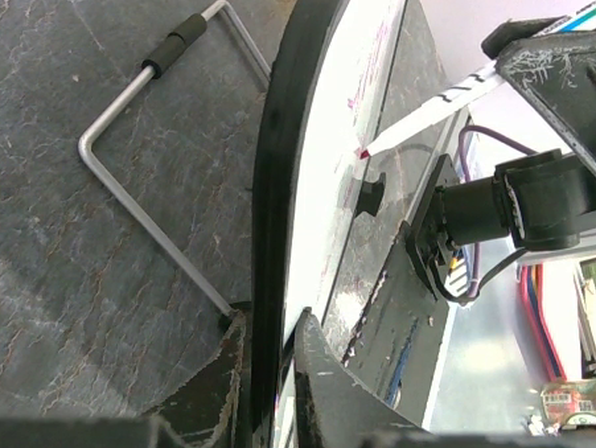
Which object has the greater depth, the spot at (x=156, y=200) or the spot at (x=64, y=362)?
spot at (x=156, y=200)

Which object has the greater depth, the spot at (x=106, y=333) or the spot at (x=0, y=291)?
spot at (x=106, y=333)

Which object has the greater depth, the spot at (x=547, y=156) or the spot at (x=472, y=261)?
spot at (x=472, y=261)

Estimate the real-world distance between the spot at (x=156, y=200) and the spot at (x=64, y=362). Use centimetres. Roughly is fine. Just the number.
8

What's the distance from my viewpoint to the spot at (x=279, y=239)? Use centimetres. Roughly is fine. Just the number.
8

